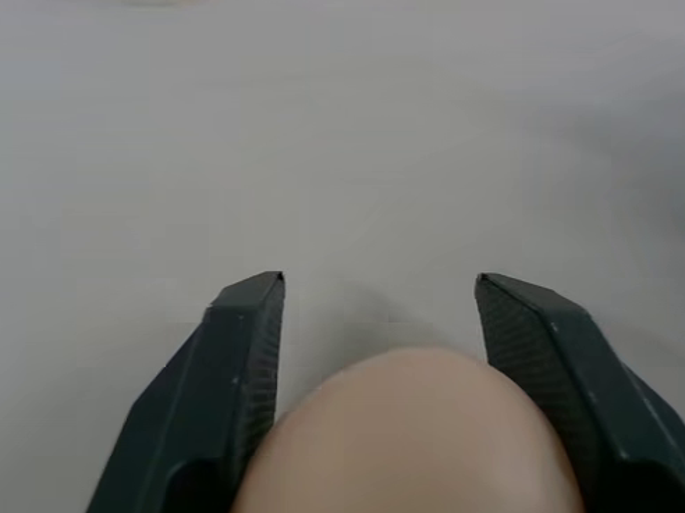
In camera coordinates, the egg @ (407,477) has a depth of 6 centimetres.
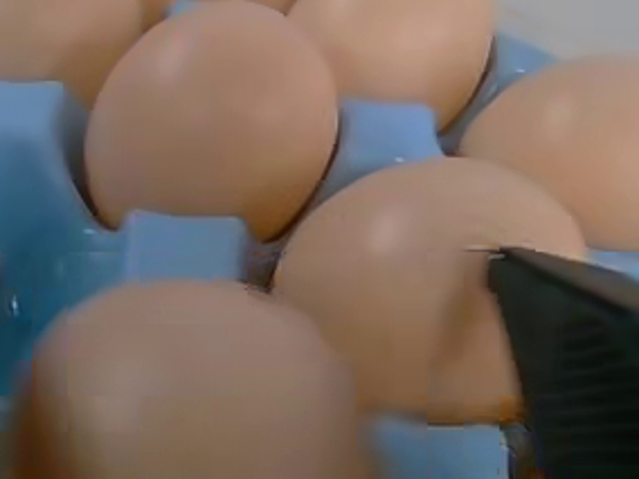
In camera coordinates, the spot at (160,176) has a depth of 14 centimetres.
